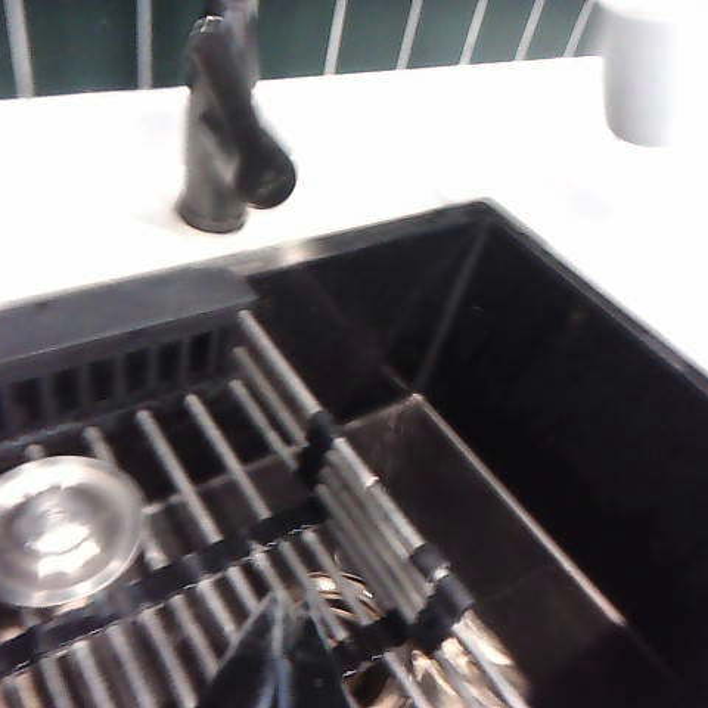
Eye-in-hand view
Should the end effector go left or right so it's aligned with the faucet at (226, 140)? It may not be in the frame, in which case answer "None". -> Left, I think.
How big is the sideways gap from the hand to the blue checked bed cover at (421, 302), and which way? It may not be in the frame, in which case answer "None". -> None
What's the approach distance from the fingertips to the round metal drain cover at (52, 528)? It may not be in the frame, in which case answer "None". -> Around 18.3cm to go.
From this vantage point, how far off is the slatted rack at (241, 503)? It may not be in the frame, in which case answer "None". -> Maybe 40.4cm.
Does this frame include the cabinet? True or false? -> false
